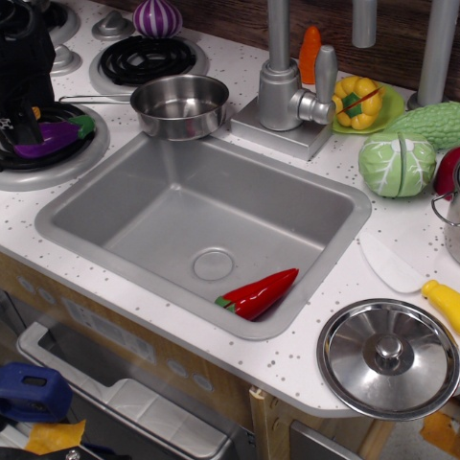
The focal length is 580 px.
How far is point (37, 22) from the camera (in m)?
0.457
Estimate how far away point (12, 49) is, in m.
0.458
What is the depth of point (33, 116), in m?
0.487
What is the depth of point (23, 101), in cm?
47.3
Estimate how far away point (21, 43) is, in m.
0.455
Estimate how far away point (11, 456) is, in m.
0.263
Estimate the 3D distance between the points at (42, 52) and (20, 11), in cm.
3.2
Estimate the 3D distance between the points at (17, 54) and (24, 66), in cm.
1.2
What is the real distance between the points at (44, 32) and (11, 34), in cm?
2.9
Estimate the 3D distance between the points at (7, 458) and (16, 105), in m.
0.303
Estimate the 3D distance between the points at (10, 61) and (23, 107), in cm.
3.7
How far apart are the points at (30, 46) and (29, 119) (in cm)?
5.8
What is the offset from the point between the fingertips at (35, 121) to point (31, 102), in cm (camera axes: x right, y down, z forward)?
-1.2, -2.1, 1.7
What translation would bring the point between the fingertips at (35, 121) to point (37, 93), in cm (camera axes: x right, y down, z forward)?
-0.3, -2.8, 1.0
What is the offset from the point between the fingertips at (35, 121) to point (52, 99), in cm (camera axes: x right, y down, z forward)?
0.8, -2.4, 1.6
